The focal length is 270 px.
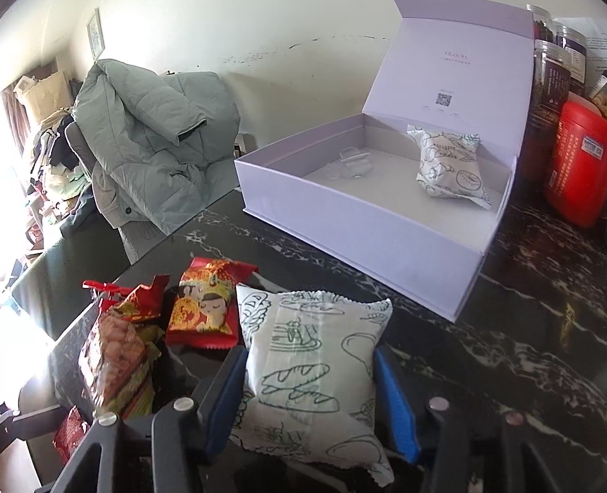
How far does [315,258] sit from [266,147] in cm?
13.2

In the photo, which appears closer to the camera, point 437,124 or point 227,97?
point 437,124

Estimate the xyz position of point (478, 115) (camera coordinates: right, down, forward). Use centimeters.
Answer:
(21.3, -17.1, 25.8)

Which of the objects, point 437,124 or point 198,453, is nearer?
point 198,453

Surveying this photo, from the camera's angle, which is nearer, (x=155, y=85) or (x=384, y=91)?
(x=384, y=91)

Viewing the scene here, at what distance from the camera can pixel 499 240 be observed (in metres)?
0.211

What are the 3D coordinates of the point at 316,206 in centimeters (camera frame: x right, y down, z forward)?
(0.9, -2.9, 19.9)

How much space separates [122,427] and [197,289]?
117 millimetres

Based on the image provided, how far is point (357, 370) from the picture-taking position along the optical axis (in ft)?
0.325

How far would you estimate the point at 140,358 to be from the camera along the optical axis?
0.118m

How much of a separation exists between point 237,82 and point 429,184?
759 millimetres

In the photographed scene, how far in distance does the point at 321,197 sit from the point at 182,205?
581 mm

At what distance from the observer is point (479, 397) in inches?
4.47

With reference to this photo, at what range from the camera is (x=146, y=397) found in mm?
104

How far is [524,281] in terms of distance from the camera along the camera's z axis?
0.170m

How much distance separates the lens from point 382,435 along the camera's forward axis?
11.0cm

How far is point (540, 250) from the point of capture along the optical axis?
19.5cm

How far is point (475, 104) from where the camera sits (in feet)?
0.849

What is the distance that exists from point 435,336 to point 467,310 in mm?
35

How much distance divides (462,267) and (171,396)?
0.191 meters

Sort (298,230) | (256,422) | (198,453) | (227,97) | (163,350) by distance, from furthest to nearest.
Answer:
(227,97), (298,230), (163,350), (256,422), (198,453)

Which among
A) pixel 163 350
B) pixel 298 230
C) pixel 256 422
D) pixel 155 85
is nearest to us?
pixel 256 422

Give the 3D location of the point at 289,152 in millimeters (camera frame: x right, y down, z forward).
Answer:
(-16, -106, 292)
